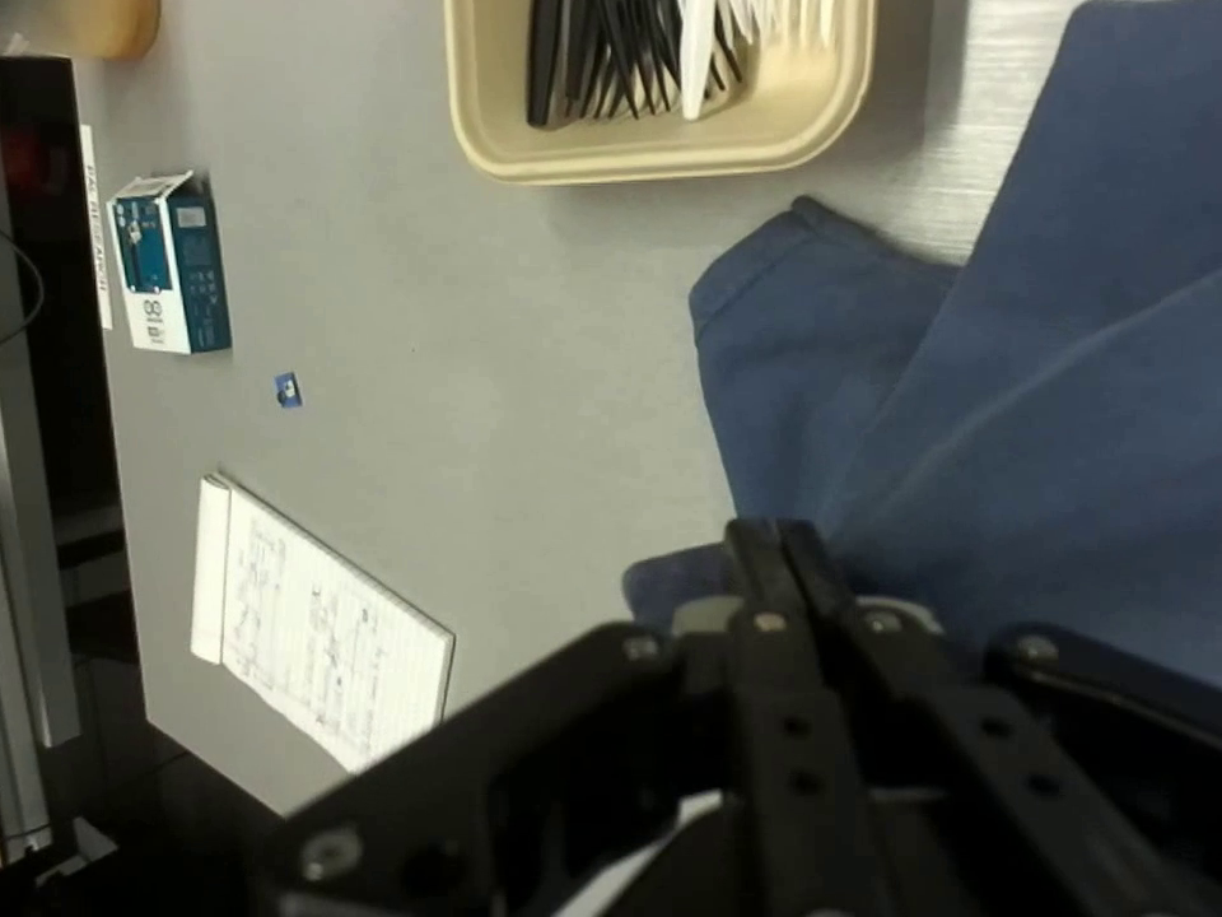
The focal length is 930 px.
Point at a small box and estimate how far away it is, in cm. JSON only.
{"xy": [173, 269], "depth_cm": 50.2}
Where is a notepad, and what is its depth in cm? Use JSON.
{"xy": [323, 624], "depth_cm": 53.1}
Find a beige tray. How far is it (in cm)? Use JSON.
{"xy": [654, 163], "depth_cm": 28.4}
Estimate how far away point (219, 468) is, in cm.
56.7
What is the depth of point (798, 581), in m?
0.141
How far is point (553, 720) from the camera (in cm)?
10.5
